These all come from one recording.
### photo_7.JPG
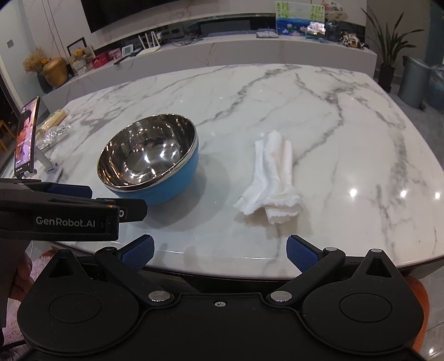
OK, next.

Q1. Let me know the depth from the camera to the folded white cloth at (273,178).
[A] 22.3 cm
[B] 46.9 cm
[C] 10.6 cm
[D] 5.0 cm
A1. [A] 22.3 cm

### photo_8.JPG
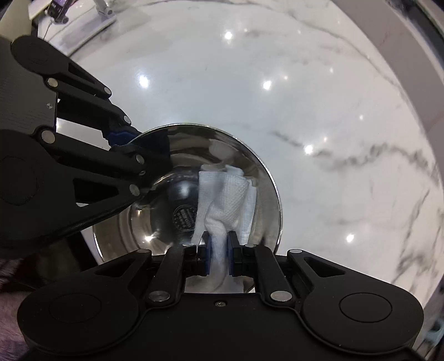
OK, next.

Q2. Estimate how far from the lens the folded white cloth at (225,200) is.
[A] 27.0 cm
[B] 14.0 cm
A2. [B] 14.0 cm

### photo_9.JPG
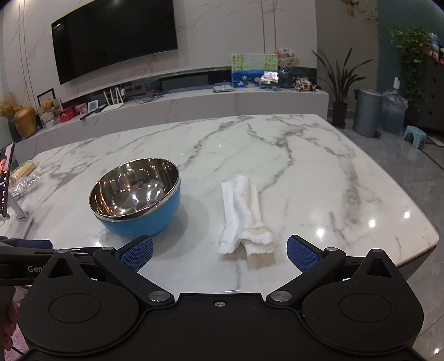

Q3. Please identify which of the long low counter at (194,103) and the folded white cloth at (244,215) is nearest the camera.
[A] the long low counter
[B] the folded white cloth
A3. [B] the folded white cloth

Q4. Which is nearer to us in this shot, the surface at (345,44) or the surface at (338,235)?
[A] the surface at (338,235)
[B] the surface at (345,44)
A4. [A] the surface at (338,235)

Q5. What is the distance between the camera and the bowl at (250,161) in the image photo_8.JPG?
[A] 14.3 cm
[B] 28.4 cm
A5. [A] 14.3 cm

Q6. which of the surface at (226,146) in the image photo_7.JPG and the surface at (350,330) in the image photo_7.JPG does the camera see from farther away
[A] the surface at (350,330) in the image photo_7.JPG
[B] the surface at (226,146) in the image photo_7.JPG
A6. [B] the surface at (226,146) in the image photo_7.JPG

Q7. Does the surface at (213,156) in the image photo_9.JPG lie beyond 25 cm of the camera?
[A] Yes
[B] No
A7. [A] Yes

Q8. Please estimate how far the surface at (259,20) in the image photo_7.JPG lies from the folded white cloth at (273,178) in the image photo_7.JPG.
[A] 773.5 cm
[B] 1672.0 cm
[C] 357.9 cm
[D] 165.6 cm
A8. [D] 165.6 cm

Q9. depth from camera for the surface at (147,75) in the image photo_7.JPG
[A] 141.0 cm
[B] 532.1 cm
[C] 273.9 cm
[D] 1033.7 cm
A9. [A] 141.0 cm

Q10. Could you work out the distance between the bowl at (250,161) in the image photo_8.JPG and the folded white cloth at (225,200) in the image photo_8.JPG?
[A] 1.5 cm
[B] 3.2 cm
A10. [B] 3.2 cm

